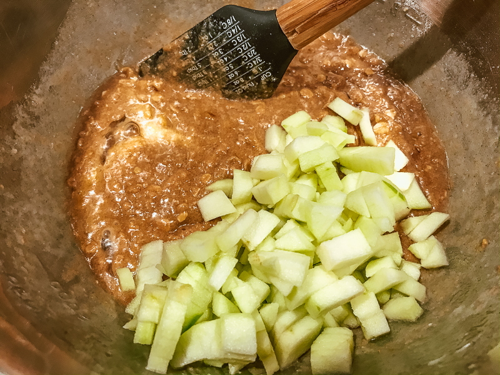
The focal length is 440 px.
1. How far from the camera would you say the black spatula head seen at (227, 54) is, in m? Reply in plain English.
The distance between the lens and the black spatula head seen at (227, 54) is 0.210 metres.
